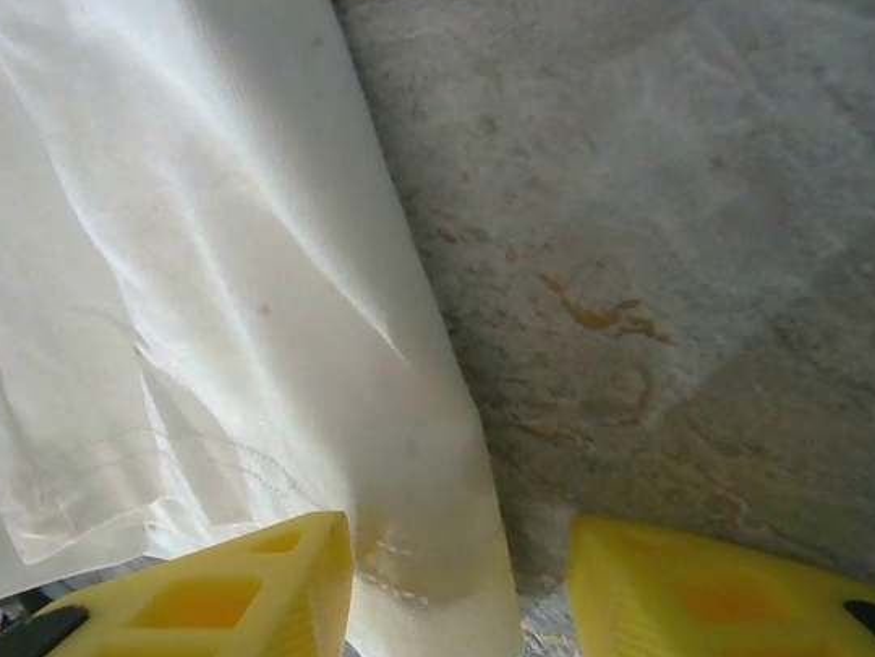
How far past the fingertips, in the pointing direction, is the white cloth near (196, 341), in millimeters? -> 30 millimeters
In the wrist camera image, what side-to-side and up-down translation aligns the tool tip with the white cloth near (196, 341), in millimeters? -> Left 48 millimeters / up 16 millimeters
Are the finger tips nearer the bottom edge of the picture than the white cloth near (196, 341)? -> Yes
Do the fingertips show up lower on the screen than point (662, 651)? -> No
